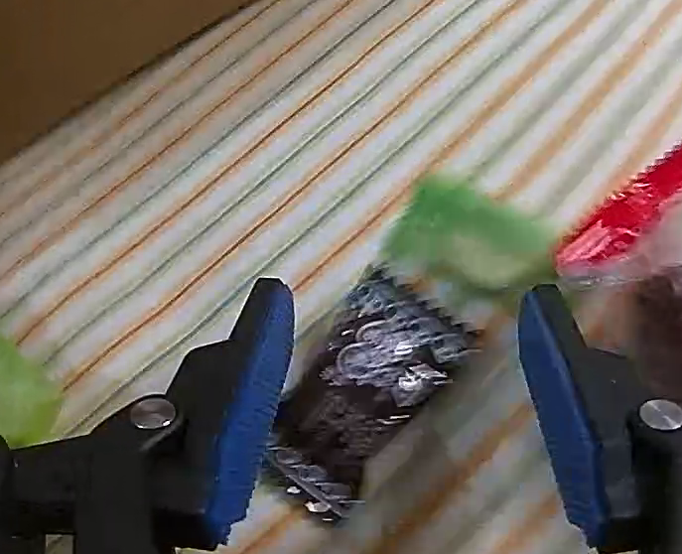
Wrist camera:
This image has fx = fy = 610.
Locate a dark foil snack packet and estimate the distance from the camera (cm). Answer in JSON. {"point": [368, 387], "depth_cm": 12.8}
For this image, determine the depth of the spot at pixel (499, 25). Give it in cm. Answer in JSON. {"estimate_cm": 15.8}
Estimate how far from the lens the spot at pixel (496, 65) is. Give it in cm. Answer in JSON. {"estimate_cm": 15.4}
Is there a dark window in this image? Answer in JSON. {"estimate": false}
